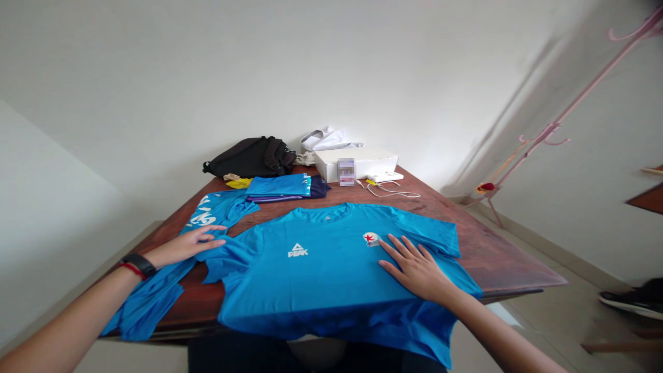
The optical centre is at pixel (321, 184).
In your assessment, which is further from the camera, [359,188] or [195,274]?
[359,188]

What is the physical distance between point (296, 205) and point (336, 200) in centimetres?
14.9

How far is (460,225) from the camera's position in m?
0.474

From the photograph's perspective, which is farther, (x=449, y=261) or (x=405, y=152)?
(x=405, y=152)

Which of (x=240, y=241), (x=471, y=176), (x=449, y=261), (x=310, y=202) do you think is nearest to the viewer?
(x=449, y=261)

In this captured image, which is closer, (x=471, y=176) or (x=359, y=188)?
(x=359, y=188)

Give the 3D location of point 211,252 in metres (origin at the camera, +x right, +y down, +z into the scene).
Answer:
(-0.267, 0.220, 0.389)

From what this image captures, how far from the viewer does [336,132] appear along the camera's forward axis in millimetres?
961

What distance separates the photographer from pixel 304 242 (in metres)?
0.434

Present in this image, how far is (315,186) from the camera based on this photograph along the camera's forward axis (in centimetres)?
67.5

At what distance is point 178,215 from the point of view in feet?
1.880

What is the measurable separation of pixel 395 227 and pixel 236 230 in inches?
18.82

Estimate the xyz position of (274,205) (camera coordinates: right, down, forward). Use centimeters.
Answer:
(-17.2, 10.5, 59.5)

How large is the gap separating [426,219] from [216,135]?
4.270ft

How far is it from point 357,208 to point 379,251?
0.187m

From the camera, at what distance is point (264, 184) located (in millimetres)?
626

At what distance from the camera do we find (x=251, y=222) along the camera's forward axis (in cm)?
52.1

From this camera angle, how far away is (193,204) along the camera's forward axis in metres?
0.628

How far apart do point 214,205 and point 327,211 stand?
42.4 cm

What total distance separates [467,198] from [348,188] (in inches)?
67.52

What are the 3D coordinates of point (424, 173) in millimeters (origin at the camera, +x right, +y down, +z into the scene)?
(834, -113, 1291)

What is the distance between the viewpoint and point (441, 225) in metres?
0.474

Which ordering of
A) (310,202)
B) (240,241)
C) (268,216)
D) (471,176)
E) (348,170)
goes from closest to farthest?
1. (240,241)
2. (268,216)
3. (310,202)
4. (348,170)
5. (471,176)
